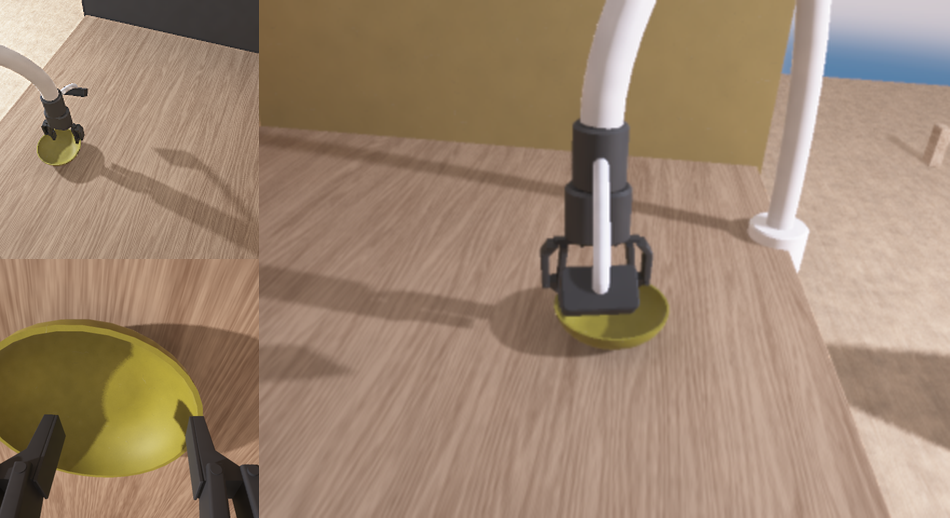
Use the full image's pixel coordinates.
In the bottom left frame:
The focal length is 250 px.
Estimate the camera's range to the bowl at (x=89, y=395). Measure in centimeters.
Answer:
18.2
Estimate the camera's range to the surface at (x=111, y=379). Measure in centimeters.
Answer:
17.0
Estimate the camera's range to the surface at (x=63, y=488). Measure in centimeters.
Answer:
29.6
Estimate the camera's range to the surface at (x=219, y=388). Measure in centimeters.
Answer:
17.5
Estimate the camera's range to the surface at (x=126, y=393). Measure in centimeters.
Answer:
17.8
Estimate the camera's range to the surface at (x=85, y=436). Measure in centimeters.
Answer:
20.3
